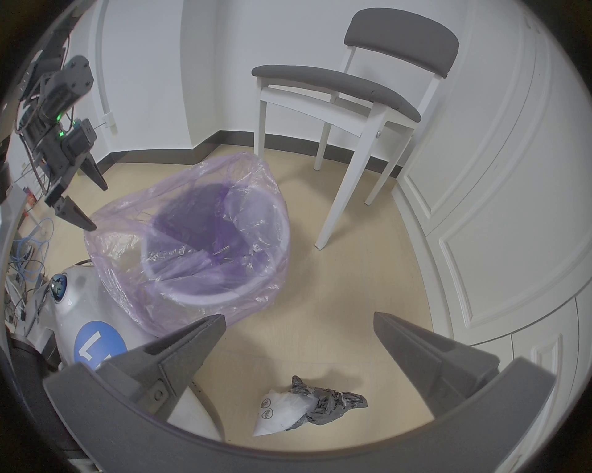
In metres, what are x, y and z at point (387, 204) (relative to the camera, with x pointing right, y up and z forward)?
(0.469, 0.164, 0.740)

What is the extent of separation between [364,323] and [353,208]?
0.465 meters

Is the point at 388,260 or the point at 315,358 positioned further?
the point at 388,260

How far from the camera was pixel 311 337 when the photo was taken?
34.9cm

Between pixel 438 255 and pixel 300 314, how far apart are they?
0.494 meters

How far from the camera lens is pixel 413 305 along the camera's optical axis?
42.8cm

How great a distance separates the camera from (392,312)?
41.0 centimetres

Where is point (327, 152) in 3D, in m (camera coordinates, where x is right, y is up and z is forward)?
(0.191, 0.493, 0.863)

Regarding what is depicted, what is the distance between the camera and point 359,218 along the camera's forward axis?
0.633 metres

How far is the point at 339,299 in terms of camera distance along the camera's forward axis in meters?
0.419

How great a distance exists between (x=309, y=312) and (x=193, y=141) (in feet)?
2.889

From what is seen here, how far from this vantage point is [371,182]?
84.6 cm

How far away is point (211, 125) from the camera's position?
70.9 centimetres

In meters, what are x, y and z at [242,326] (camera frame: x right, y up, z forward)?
(-0.128, -0.216, 0.342)

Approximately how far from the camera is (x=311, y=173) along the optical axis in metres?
0.781

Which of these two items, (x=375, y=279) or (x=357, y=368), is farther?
(x=375, y=279)

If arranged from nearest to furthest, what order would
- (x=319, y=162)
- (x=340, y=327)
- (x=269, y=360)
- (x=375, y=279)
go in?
(x=269, y=360)
(x=340, y=327)
(x=375, y=279)
(x=319, y=162)

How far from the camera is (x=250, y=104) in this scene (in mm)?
689

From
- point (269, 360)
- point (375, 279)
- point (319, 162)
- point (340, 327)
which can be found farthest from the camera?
point (319, 162)

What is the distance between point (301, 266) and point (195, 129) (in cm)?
80.1

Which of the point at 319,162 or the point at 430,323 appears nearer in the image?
the point at 430,323

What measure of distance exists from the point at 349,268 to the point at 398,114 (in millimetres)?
426

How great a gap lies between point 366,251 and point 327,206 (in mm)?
240
